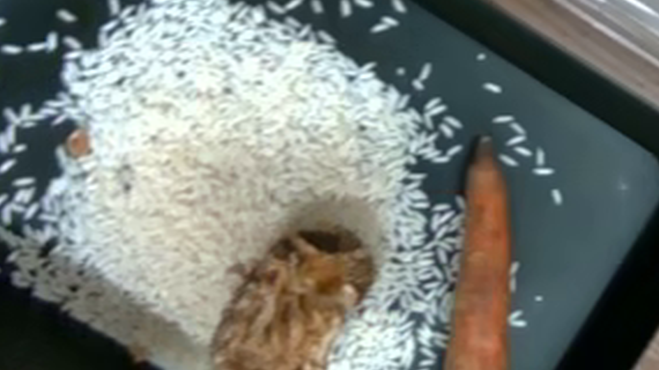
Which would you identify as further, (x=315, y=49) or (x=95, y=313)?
(x=95, y=313)

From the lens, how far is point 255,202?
0.291 metres

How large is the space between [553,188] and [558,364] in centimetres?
6.9

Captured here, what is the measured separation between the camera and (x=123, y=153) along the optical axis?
29.7 centimetres

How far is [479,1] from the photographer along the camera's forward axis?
27.4 centimetres

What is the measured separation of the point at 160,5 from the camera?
29.0 cm

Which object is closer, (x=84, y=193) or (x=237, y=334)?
(x=237, y=334)

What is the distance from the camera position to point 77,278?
1.003 ft

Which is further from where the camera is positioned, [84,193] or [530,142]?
[84,193]

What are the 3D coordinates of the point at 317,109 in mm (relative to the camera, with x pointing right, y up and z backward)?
(-3, 28, -285)

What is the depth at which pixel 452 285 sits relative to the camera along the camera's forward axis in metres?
0.286

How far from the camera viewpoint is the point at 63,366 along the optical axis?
0.298 m

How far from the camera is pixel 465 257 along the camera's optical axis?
0.909 feet

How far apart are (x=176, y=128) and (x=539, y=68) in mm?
136

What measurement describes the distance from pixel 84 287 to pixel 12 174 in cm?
4.9

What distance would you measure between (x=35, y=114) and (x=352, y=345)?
144 mm

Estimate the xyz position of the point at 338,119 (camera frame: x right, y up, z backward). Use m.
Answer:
(0.005, 0.025, -0.285)

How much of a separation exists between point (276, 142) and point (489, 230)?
0.085 metres

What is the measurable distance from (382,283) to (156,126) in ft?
0.333

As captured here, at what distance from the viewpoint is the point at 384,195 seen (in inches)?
11.24

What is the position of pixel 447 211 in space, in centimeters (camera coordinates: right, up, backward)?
(4.5, -1.0, -28.4)
